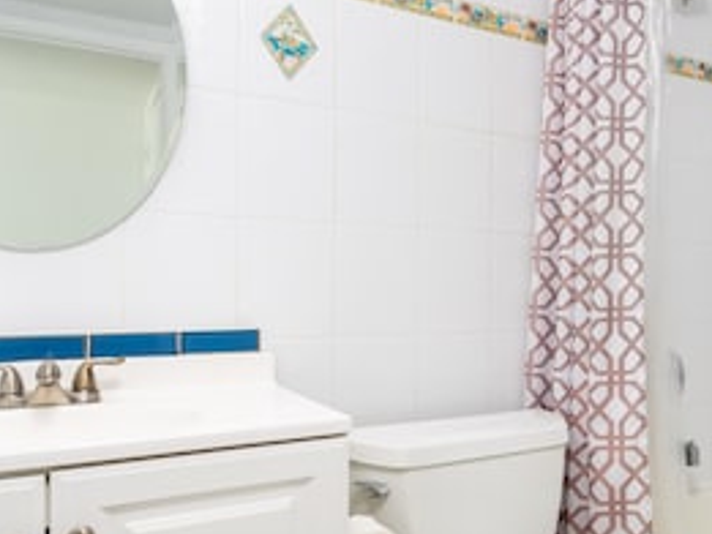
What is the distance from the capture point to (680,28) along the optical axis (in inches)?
76.0

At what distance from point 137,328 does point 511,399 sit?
85 cm

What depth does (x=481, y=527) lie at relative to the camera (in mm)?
1295

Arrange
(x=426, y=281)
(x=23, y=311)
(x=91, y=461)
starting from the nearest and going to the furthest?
1. (x=91, y=461)
2. (x=23, y=311)
3. (x=426, y=281)

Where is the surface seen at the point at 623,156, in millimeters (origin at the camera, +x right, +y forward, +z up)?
(595, 1447, 246)

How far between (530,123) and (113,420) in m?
1.16

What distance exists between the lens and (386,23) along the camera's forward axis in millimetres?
1614

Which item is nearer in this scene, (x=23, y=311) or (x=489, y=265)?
(x=23, y=311)

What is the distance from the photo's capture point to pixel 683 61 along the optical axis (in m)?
1.92

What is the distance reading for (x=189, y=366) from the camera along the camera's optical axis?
4.63 feet

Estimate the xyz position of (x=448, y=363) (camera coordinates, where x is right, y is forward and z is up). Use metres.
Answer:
(0.23, 1.62, -0.23)

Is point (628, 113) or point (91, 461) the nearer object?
point (91, 461)

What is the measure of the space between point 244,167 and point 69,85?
32 centimetres

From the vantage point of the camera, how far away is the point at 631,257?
4.64 feet

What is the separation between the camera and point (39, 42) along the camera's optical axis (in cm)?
141

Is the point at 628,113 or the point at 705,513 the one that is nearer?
the point at 628,113

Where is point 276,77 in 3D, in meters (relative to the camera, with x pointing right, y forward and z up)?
(-0.14, 1.53, 0.38)

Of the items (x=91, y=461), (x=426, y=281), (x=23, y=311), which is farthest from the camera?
(x=426, y=281)

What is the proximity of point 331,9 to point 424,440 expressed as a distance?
936 mm

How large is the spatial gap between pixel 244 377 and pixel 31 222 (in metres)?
0.45

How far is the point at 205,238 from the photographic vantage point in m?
1.46

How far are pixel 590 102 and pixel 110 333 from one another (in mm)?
1087

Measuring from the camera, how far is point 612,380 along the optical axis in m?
1.40
